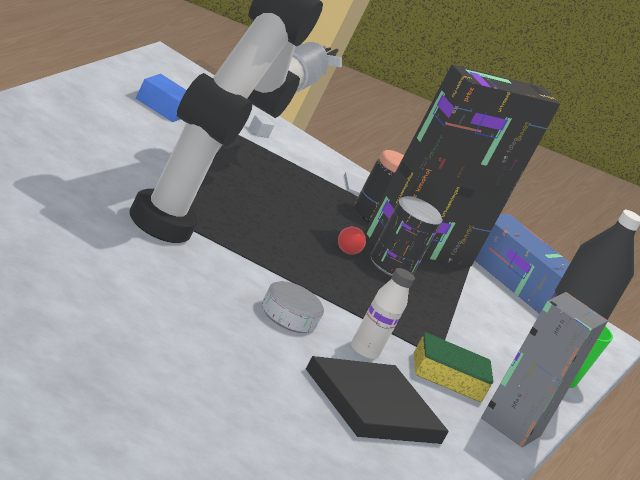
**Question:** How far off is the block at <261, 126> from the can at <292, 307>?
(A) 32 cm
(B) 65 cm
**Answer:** (B)

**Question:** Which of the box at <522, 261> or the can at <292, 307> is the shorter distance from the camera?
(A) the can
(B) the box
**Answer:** (A)

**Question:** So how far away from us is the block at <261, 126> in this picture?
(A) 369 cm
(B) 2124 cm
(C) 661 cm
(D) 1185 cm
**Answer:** (A)

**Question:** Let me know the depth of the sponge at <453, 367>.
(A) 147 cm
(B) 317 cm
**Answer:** (B)

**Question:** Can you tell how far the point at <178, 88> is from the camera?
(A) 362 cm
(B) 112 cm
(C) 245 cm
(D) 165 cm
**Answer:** (A)

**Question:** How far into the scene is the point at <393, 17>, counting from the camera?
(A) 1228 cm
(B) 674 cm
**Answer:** (B)

